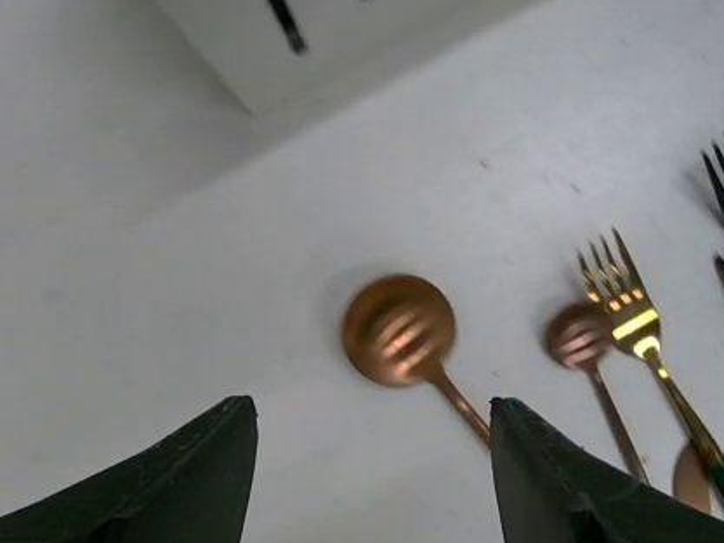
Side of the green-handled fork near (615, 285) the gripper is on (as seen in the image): left
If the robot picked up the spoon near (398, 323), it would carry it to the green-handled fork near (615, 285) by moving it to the right in the frame.
